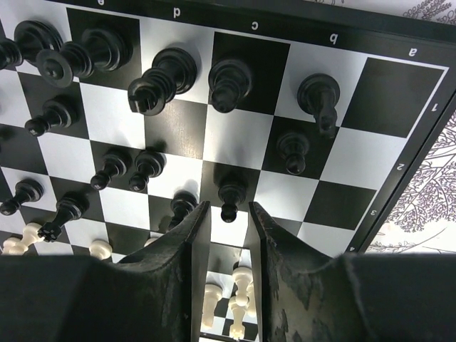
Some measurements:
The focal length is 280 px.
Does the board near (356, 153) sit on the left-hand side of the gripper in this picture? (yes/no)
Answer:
no
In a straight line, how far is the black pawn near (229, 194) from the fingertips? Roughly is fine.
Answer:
I'd put it at 1 cm.
